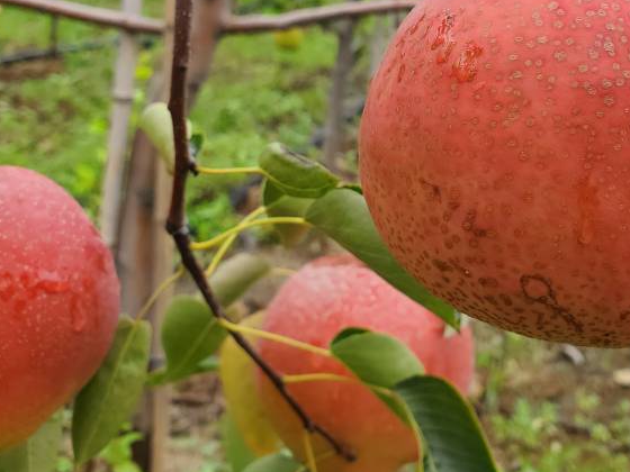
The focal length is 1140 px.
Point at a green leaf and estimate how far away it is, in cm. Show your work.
Position in the image: (370, 246)
Edge pixels: (321, 197), (457, 327)
Span in pixels = sqrt((457 - 321)**2 + (327 - 197)**2) = 188 px
Actual span ~ 5.1 cm
Depth = focal length * actual span / span in pixels = 1140 * 5.1 / 188 = 30.9 cm
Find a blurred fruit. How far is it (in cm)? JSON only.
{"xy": [340, 400], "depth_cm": 42.3}
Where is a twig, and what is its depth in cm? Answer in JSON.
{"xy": [188, 164], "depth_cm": 31.0}
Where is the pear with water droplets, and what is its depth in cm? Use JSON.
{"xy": [576, 141], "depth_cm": 23.0}
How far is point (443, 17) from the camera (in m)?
0.244
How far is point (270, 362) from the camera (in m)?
0.444
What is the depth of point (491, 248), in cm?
23.4
